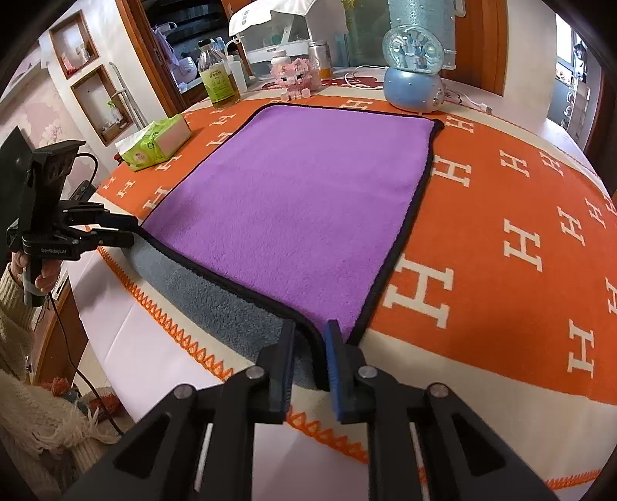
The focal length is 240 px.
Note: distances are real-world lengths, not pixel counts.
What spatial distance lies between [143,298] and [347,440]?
0.22 metres

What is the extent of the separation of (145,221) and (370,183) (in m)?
0.28

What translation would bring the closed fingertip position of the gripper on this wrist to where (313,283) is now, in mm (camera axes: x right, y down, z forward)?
(2, -24, 34)

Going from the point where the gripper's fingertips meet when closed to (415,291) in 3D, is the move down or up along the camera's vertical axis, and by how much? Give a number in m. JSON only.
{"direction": "up", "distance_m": 0.018}

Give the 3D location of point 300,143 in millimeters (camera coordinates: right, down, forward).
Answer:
(-12, -152, 266)

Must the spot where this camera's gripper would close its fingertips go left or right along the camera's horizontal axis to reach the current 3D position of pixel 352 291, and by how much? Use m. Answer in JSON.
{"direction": "right", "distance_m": 0.028}

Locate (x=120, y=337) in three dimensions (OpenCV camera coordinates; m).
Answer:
(-0.191, 0.073, 0.174)

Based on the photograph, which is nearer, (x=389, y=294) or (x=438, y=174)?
(x=389, y=294)

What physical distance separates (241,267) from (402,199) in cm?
14.7

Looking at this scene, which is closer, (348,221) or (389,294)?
(389,294)

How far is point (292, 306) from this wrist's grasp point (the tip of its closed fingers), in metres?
0.03

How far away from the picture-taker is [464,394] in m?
0.10

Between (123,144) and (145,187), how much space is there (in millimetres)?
131

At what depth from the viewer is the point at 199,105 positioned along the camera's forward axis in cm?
57.6

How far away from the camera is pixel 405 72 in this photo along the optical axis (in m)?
0.24

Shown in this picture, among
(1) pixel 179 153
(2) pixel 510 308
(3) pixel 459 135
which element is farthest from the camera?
(1) pixel 179 153

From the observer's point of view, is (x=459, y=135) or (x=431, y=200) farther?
(x=459, y=135)

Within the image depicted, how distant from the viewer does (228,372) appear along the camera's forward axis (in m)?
0.14

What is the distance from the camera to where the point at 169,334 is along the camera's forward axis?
0.17 metres

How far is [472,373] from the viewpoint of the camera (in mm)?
111

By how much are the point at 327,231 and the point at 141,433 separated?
174 mm

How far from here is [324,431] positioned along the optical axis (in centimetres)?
11.4

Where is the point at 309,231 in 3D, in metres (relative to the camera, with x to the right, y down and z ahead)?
(0.000, -0.028, 0.189)

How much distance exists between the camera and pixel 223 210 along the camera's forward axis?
8.82 inches

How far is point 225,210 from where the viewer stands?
0.736 feet

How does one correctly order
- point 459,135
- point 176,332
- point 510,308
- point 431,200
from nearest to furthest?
1. point 510,308
2. point 176,332
3. point 431,200
4. point 459,135

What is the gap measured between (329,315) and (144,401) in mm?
173
